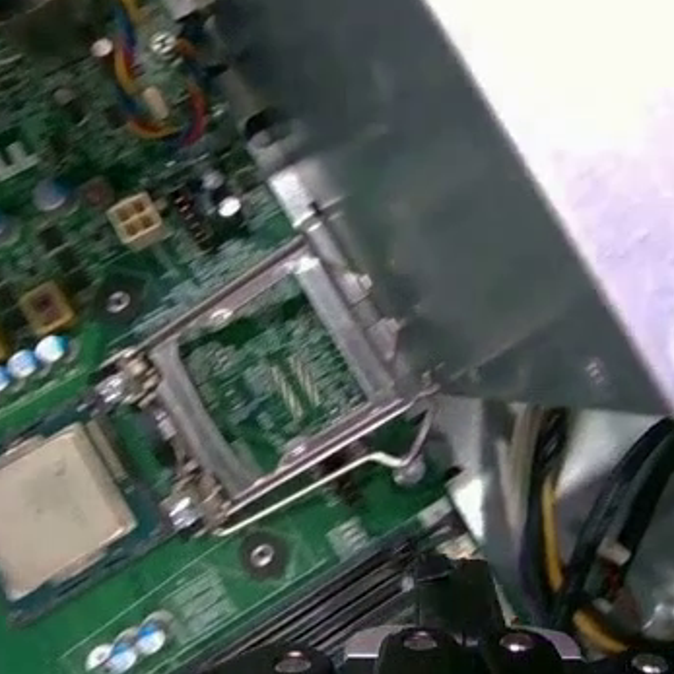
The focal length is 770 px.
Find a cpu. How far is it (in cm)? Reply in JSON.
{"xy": [51, 504], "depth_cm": 18.5}
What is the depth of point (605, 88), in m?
0.070
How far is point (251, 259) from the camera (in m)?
0.204
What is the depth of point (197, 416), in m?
0.192
